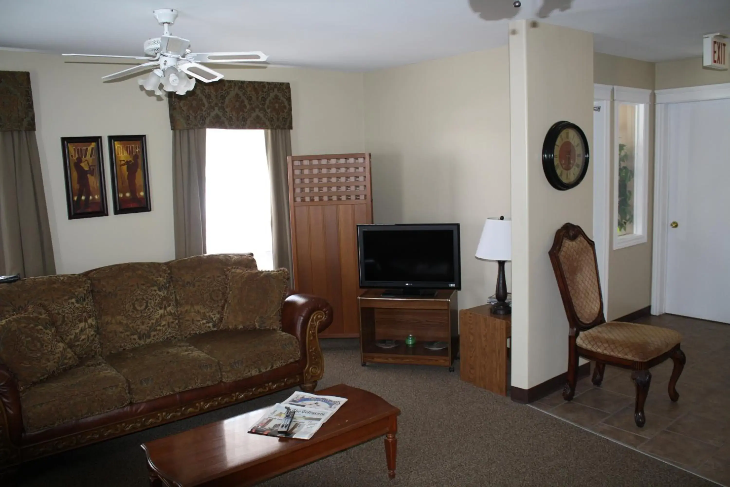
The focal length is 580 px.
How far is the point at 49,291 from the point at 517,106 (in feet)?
10.6

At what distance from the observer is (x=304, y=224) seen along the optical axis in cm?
516

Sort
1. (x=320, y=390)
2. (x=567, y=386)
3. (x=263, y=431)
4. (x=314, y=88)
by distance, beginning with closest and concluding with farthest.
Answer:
(x=263, y=431) → (x=320, y=390) → (x=567, y=386) → (x=314, y=88)

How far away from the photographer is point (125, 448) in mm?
3500

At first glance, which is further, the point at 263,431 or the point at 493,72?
the point at 493,72

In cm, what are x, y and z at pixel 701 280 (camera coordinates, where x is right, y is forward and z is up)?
(330, 566, -36)

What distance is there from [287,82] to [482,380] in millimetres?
3145

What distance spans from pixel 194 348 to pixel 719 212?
4.88m

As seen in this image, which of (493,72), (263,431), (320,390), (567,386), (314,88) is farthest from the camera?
(314,88)

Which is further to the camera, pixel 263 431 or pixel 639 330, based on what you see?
pixel 639 330

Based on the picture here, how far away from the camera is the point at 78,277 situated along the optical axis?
3902mm

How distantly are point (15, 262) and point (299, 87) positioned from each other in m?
2.79

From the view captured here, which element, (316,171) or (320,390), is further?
(316,171)

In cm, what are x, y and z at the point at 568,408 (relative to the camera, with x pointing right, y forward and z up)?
(134, 381, -109)

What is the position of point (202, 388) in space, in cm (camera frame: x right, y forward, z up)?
(-102, 362, -91)

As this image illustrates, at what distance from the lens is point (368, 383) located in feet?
14.4

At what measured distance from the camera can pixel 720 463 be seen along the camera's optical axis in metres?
3.07

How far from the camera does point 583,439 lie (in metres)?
3.38

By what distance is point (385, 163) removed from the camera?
222 inches

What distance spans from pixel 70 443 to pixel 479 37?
3.72 meters

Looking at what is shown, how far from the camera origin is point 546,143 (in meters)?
3.84

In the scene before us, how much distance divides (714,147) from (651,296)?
1.57 metres

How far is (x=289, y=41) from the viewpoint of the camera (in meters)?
4.14
